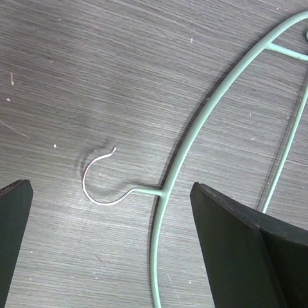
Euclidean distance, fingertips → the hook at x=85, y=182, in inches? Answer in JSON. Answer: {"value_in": 4.5}
